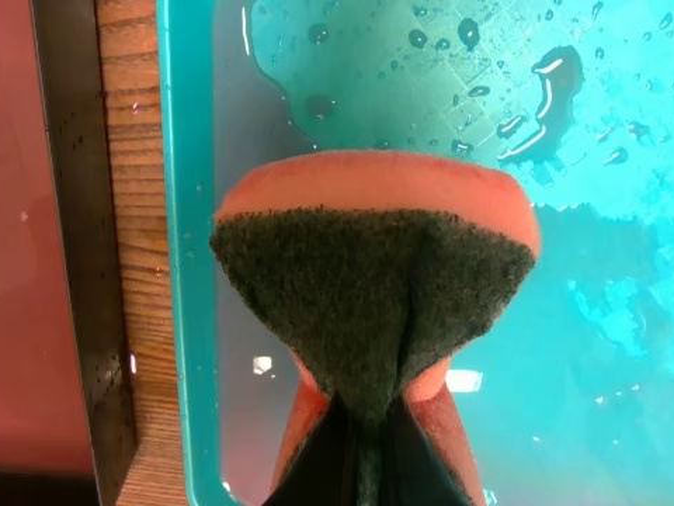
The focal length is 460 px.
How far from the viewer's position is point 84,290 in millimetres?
177

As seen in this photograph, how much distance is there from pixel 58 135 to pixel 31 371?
0.439 ft

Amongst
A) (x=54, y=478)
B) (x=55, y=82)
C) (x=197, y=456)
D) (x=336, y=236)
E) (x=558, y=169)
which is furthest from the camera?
(x=54, y=478)

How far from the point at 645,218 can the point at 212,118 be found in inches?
6.84

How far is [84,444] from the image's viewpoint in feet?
0.788

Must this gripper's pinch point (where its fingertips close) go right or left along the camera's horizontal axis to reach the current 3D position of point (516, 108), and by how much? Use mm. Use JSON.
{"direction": "right", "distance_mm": 61}

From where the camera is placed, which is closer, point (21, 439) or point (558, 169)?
point (558, 169)

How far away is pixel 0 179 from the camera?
0.194m

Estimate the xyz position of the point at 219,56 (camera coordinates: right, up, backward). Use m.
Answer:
(-0.043, 0.072, -0.169)

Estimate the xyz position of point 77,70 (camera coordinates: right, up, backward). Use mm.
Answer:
(-89, 62, -161)

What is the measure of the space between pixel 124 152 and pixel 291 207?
14.0cm

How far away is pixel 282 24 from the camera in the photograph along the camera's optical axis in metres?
0.163

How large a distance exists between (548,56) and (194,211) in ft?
0.471

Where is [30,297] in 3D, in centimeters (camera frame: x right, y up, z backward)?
(-13.7, -2.0, -21.2)

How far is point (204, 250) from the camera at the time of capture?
0.626ft

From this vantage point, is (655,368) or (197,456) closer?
(655,368)

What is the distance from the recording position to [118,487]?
0.217 meters

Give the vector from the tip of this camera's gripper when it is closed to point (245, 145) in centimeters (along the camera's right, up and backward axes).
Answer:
(-4.1, 7.6, -8.5)

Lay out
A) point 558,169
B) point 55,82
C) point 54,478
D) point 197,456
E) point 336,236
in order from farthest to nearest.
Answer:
point 54,478
point 197,456
point 558,169
point 55,82
point 336,236

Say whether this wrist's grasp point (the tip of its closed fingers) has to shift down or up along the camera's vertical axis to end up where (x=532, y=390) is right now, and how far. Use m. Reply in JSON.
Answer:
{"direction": "down", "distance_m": 0.029}

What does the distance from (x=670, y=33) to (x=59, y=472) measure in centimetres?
33.8

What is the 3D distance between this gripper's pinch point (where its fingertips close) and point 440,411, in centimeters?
1.8

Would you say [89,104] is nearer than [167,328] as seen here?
Yes

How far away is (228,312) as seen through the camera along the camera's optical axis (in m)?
0.205

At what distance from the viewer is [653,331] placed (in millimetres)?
189

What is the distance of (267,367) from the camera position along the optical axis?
21.4 cm

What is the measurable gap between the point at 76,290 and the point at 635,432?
0.821 feet
